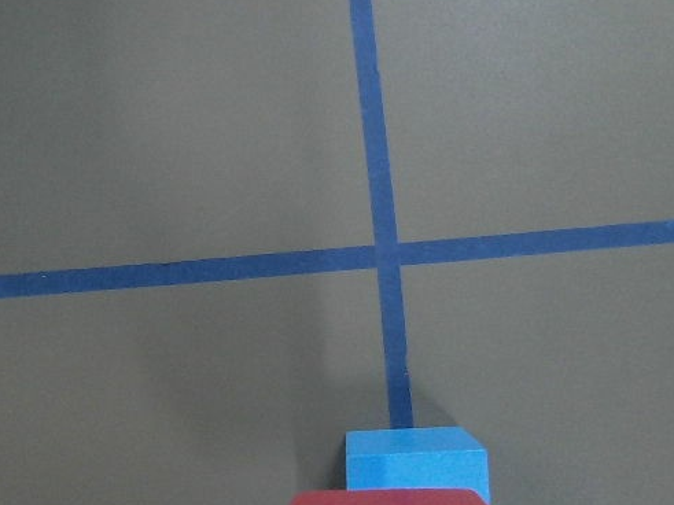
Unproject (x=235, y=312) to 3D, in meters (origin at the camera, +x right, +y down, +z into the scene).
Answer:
(-0.043, 0.026, 0.273)

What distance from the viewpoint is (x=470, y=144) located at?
0.916 ft

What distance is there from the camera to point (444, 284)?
0.898ft

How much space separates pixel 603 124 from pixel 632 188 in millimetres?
31

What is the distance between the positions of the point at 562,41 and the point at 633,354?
14.1 centimetres

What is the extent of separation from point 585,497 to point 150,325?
0.20 metres

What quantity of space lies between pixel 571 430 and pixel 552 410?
0.037ft

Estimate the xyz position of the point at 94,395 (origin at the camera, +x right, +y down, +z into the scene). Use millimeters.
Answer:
(-102, 60, 270)

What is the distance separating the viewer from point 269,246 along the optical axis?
0.904 ft

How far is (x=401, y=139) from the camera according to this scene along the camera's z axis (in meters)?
0.28

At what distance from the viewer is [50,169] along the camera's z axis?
0.915 feet

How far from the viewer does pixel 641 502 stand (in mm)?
265

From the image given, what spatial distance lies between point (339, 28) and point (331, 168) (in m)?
0.06

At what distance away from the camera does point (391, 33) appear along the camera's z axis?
0.28 meters

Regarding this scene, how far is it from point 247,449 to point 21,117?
0.17 meters

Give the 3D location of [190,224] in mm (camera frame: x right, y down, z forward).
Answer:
(-64, -12, 277)

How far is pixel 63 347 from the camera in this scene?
272mm

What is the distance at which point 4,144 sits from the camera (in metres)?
0.28
